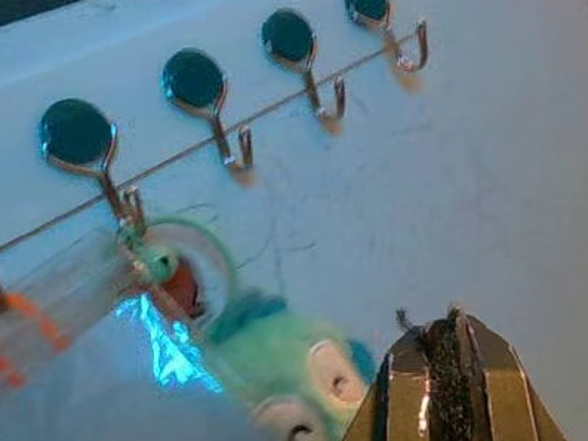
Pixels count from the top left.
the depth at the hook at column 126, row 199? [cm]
20.3 centimetres
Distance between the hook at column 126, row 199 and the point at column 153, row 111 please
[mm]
33 millimetres
